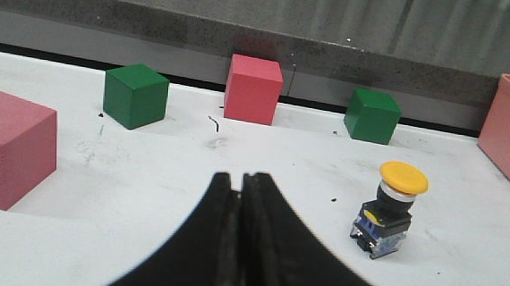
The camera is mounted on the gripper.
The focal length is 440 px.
Input: Guess how far the pink block @ [8, 132] is from the lens. Report lengths in centimeters.
Output: 31 centimeters
Input: How much is the distance from the green cube @ [135, 95] to the pink block @ [8, 132], in centimeters?
Output: 14 centimeters
Input: Width of the green cube @ [135, 95] please. Report lengths in centimeters.
Output: 6 centimeters
Input: When you look at this picture and think about how far things are from the camera, which would you say is nearer, the green cube @ [135, 95] or the yellow cap @ [402, 177]?
Output: the yellow cap
